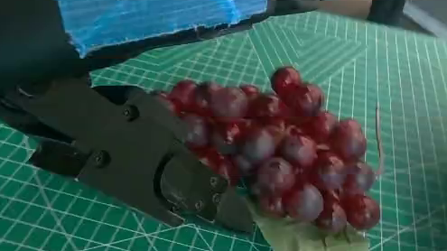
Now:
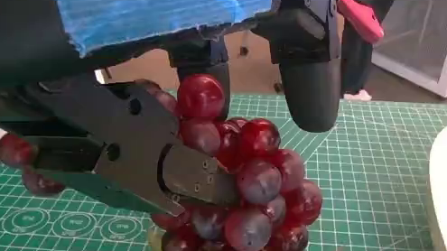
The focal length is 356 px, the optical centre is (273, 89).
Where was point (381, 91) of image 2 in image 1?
hidden
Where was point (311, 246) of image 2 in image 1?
hidden
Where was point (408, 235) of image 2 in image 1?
[425, 163]
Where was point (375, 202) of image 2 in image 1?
[396, 128]
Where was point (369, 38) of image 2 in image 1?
out of view
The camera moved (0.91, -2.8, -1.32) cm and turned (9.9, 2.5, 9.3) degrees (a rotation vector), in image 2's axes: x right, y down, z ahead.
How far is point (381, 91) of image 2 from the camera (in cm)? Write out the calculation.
Same point in image 1: hidden, so can't triangulate
Depth: about 188.6 cm
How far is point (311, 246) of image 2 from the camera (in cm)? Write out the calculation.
Same point in image 1: hidden, so can't triangulate
Depth: about 24.5 cm
